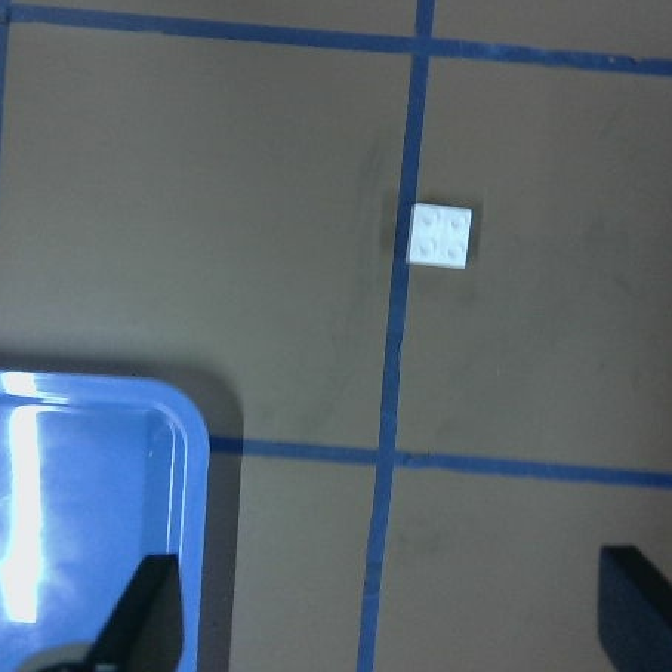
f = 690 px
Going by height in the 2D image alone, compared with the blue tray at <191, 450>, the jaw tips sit lower.
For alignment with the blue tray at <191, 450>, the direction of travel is left.
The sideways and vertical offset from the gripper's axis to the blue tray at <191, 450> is 0.091 meters left and 0.039 meters down.
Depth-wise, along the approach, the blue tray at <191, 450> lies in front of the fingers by 0.212 meters.
